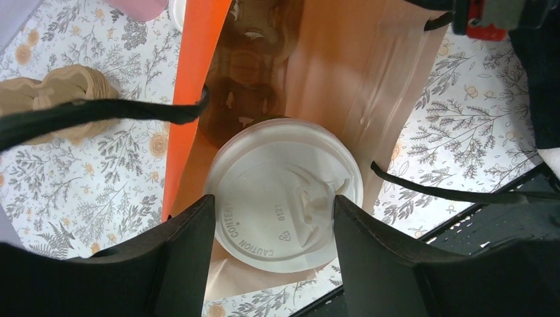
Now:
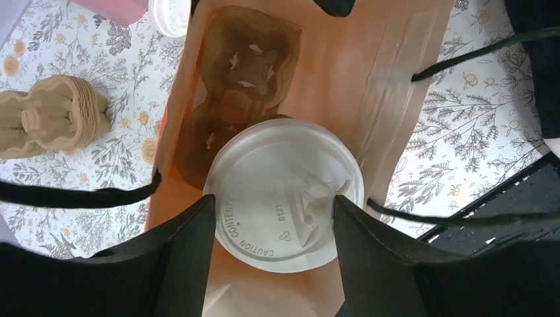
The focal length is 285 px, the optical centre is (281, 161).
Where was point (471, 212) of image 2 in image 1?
[468, 217]
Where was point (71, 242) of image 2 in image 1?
[70, 232]
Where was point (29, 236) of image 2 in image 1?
[27, 224]
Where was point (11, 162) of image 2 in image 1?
[15, 150]
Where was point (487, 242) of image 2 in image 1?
[482, 246]
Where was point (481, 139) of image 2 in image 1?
[479, 148]
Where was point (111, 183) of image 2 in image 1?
[116, 175]
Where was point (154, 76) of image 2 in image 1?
[167, 73]
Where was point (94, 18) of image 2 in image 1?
[112, 13]
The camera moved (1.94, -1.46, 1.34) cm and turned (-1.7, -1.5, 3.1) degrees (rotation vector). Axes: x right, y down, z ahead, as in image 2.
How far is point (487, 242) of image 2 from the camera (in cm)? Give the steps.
In image 1: (482, 246)
Lens distortion: small
Without the rotation = (482, 246) rotated by (1.7, 1.5, -3.1) degrees = (496, 227)
Disparity in y = 227 - 242 = -15 px
Pixels from centre = 227 - 161 = 66 px
Depth = (focal length * move down - pixels from centre * move ahead) / disparity = (285 * (-1.46) - 66 * 1.34) / (-15) = (-416.1 - 88.44) / (-15) = -504.54 / (-15) = 33.6 cm
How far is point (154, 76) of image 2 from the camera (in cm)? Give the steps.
In image 1: (167, 73)
Lens distortion: small
Without the rotation = (167, 73) rotated by (1.7, 1.5, -3.1) degrees = (170, 71)
Disparity in x = 170 - 154 = 16 px
Pixels from centre = 170 - 281 = -111 px
Depth = (focal length * move right - pixels from centre * move ahead) / disparity = (285 * 1.94 - (-111) * 1.34) / 16 = (552.9 - (-148.74)) / 16 = 701.64 / 16 = 43.9 cm
